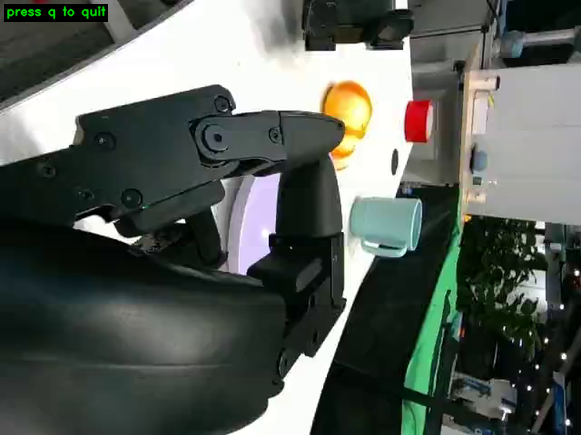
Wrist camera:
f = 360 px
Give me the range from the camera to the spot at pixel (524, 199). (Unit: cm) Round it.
222 cm

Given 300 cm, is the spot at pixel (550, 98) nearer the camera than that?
yes

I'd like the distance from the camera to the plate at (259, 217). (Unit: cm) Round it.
32 cm

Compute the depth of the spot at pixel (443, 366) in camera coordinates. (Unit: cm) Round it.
130 cm

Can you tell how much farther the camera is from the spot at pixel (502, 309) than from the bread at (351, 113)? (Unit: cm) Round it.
328 cm

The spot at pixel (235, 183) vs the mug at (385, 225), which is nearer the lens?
the spot at pixel (235, 183)

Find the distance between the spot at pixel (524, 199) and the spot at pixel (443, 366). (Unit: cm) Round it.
146 cm

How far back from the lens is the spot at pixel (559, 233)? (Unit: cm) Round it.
391 cm

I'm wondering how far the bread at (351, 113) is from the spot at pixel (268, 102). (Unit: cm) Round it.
13 cm

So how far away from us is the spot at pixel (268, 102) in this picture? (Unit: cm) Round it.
32 cm

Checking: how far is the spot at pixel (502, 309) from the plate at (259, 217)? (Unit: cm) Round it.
416 cm

